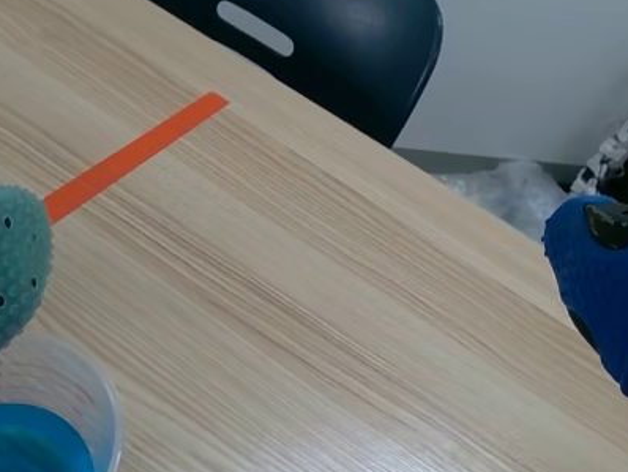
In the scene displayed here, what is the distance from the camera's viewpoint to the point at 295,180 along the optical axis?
0.488 metres

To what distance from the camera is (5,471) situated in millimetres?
286

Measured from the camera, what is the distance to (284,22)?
694 millimetres

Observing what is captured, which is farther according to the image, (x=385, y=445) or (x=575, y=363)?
(x=575, y=363)

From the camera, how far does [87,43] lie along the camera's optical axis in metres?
0.517

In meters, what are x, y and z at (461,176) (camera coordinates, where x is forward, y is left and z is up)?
(1.734, -0.421, 0.171)

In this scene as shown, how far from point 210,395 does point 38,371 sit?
10.9 centimetres

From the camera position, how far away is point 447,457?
1.229 feet

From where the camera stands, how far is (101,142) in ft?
1.482

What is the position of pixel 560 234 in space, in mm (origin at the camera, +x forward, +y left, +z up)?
(107, -44, 0)

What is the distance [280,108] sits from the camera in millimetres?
540

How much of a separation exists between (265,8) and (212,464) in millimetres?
528

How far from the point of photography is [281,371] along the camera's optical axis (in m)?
0.380

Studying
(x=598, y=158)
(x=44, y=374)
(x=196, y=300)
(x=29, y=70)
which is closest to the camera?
(x=44, y=374)

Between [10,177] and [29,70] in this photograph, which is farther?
[29,70]

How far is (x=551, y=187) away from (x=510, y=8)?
637 millimetres

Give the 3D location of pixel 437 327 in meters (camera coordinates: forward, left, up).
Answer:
(0.436, -0.088, -0.064)

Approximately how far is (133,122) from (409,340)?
0.857 ft

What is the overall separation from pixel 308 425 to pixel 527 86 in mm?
1371

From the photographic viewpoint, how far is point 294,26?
68.9cm

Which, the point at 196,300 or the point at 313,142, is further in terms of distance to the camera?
the point at 313,142

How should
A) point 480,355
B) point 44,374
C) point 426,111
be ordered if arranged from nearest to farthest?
point 44,374, point 480,355, point 426,111

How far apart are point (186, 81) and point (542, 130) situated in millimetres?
1378
